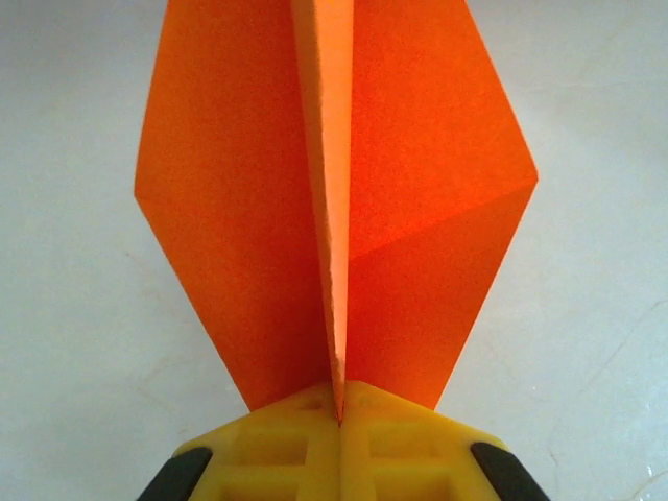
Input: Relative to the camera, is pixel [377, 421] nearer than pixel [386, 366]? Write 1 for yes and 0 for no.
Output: 1
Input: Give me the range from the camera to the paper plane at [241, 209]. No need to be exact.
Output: 8 centimetres
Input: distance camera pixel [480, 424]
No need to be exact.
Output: 14 centimetres
